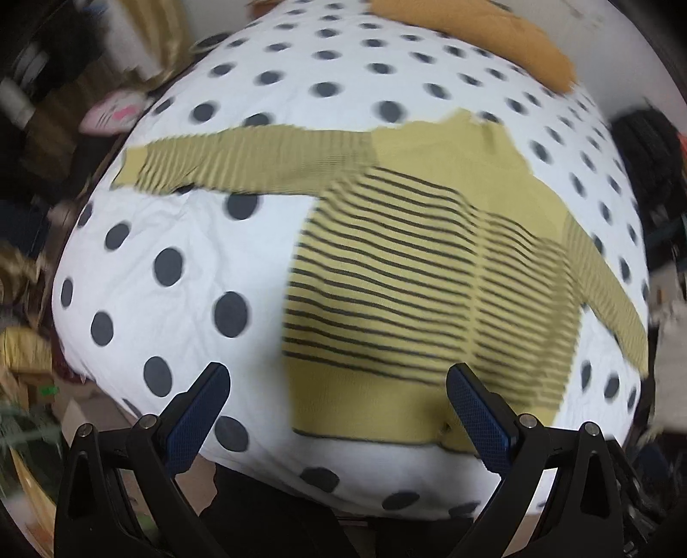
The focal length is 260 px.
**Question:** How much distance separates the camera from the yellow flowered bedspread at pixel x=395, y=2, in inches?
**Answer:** I can't see the yellow flowered bedspread here.

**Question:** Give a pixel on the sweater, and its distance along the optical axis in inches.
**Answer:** x=408, y=279, 17.6 inches

